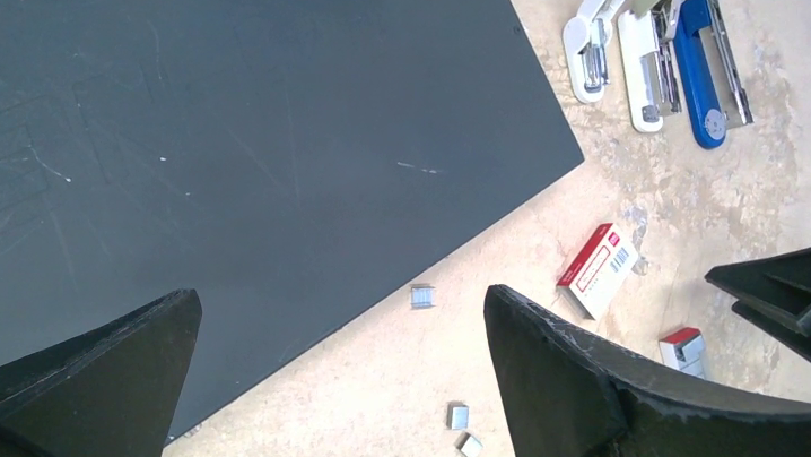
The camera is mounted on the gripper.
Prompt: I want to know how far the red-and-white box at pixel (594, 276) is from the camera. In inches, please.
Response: Around 14.4 in

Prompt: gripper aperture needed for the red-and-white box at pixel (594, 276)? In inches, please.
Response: Around 1.7 in

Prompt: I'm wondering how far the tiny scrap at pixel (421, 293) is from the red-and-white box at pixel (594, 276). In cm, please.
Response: Around 14.2 cm

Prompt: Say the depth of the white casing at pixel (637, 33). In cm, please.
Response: Around 40.2 cm

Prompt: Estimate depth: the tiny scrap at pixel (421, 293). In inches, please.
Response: Around 12.8 in

